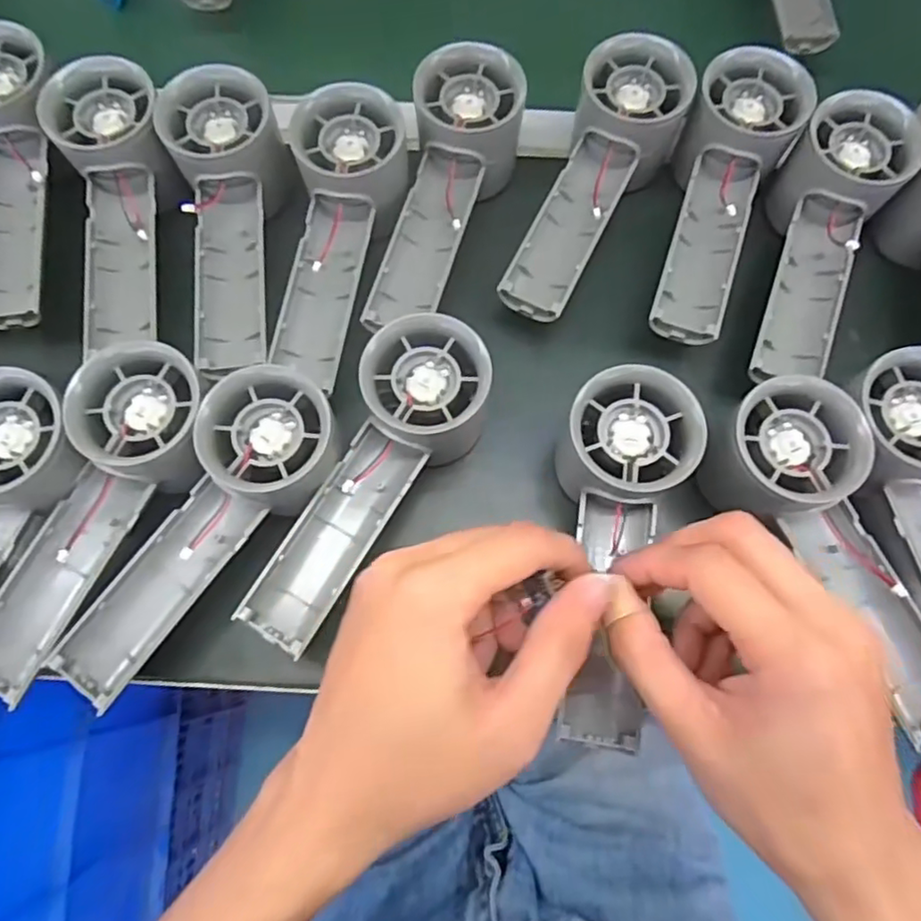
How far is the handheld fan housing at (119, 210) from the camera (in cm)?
31.1
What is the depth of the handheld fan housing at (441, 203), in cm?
33.5
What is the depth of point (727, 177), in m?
0.29
